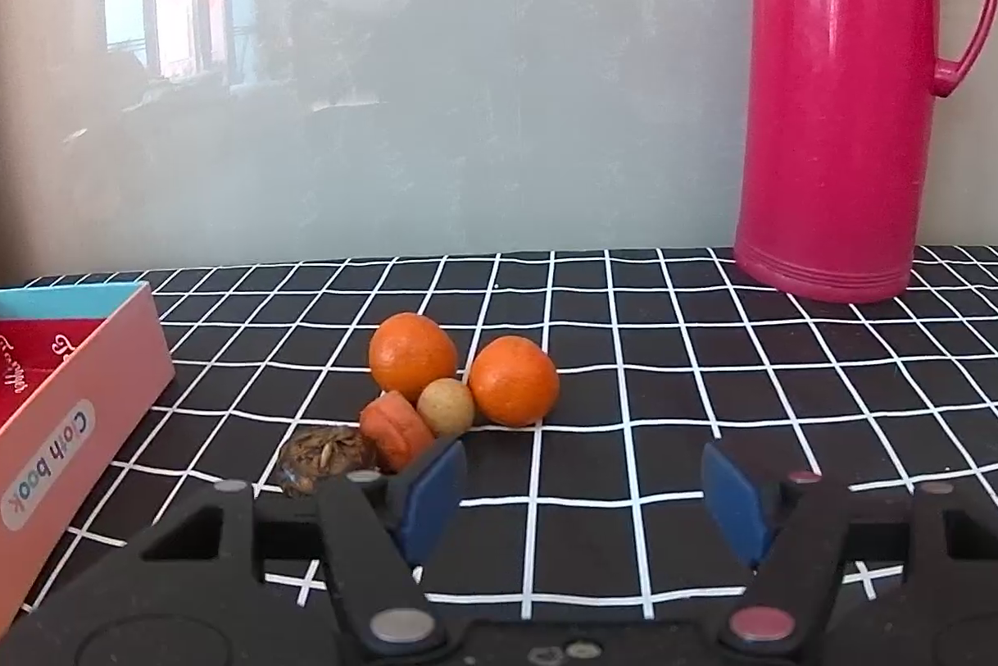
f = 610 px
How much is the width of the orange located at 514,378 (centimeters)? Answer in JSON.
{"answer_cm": 4.0}
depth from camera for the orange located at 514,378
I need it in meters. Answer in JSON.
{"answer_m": 0.255}
